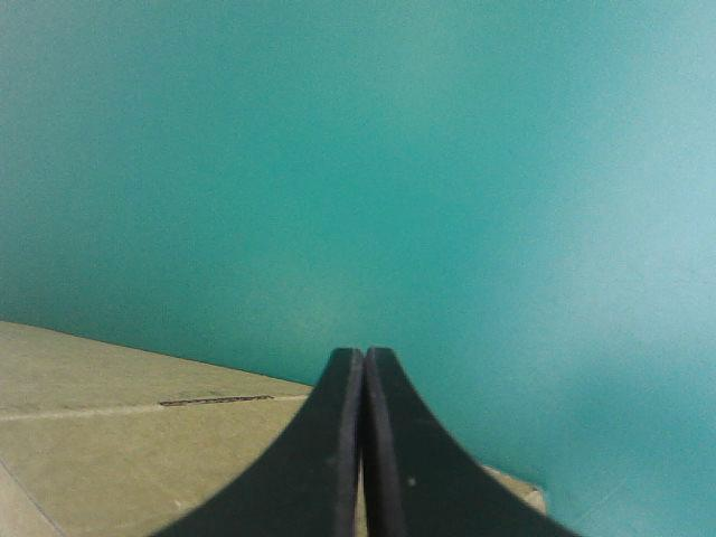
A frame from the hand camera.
the surface at (308, 500) distance from viewpoint: 0.066 meters
sensor-to-surface at (180, 169) distance: 0.392 meters
the surface at (57, 260) distance from lens: 0.444 meters
viewer distance to the surface at (691, 239): 0.230 meters
the surface at (252, 359) depth estimate: 0.332 meters
viewer distance to the surface at (516, 401): 0.254 meters
viewer distance to the surface at (686, 332): 0.225 meters
